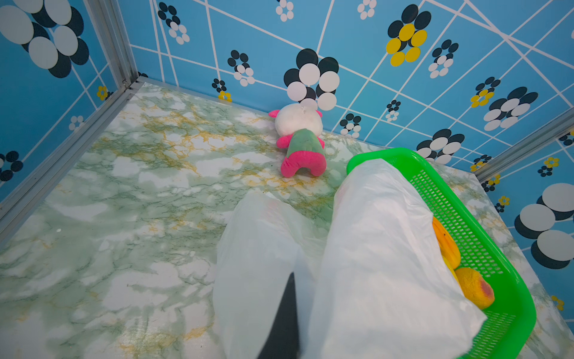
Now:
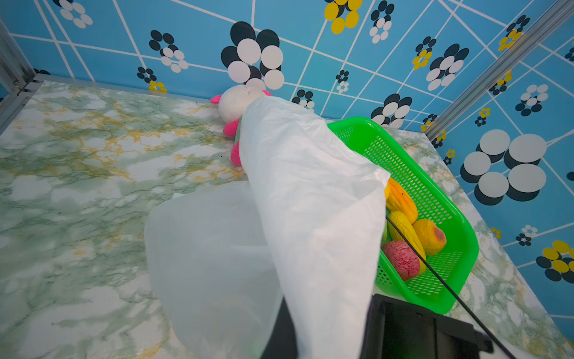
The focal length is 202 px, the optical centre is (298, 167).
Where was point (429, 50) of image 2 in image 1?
[490, 90]
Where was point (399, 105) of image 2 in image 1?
[449, 141]
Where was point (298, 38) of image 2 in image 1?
[356, 67]
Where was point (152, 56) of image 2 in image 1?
[227, 70]
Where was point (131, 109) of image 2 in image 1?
[204, 113]
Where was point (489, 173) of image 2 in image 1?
[553, 231]
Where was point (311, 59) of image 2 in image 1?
[365, 86]
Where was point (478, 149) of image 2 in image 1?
[540, 202]
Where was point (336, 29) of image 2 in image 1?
[395, 62]
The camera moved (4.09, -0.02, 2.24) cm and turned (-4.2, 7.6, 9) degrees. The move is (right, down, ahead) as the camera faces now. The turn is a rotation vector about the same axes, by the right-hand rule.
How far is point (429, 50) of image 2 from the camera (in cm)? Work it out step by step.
In image 1: (490, 90)
Lens distortion: small, but non-square pixels can throw off triangulation
Estimated depth: about 56.3 cm
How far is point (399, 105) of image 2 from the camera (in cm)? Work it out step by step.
In image 1: (449, 141)
Lens distortion: small
With the camera's turn undone = (449, 141) rotated by (4.2, -7.6, -9) degrees = (406, 109)
Parallax in x = 406 - 399 = 7 px, too small to triangulate
Estimated depth: about 70.1 cm
